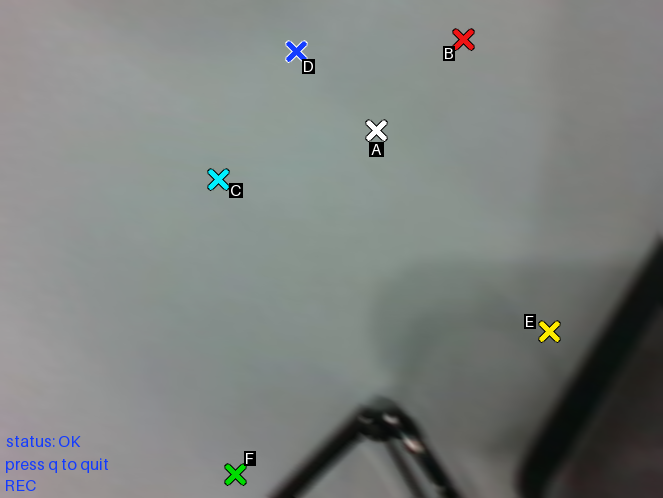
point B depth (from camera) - 0.20 meters
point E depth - 0.21 meters
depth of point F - 0.19 meters
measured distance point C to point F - 0.07 meters
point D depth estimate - 0.19 meters
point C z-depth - 0.19 meters
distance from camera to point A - 0.19 meters
